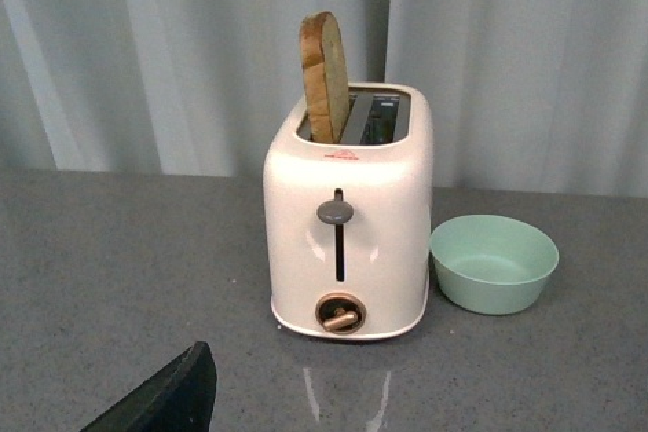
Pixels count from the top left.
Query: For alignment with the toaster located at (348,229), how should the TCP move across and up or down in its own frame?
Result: Move the gripper 1.2 inches to the left and 4.4 inches down.
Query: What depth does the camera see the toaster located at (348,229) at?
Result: 15.3 inches or so.
